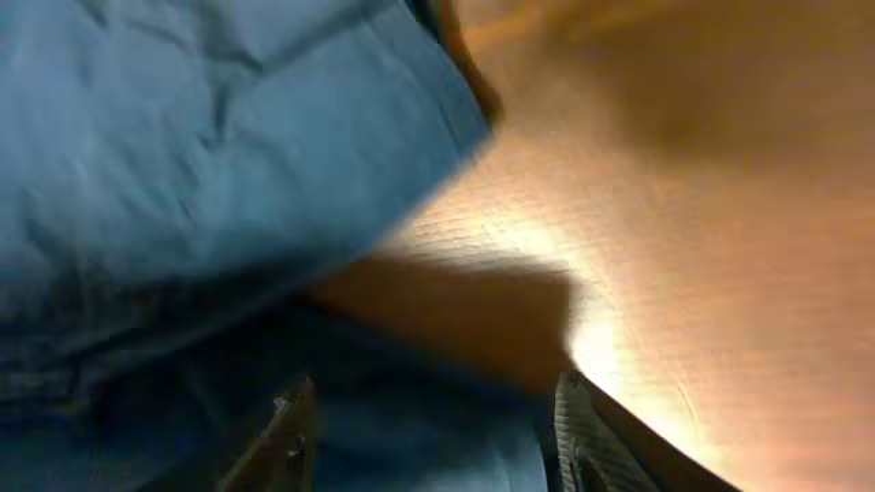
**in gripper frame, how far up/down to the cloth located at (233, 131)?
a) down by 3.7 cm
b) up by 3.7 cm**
b

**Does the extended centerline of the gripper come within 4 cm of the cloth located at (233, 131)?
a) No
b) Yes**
a

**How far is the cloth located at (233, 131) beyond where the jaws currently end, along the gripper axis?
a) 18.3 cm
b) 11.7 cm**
b

